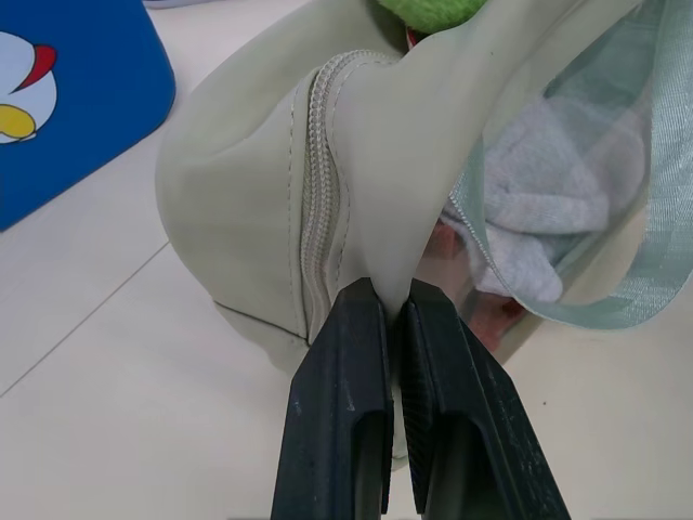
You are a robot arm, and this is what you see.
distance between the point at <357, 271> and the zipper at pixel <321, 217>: 17 millimeters
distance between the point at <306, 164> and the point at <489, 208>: 110 millimeters
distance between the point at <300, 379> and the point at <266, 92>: 84 millimeters
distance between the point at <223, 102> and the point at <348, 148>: 47 millimeters
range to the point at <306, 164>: 100 millimeters
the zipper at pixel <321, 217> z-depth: 105 millimeters
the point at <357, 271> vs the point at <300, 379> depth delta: 34 millimeters
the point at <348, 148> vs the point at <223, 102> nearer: The point at <348, 148>
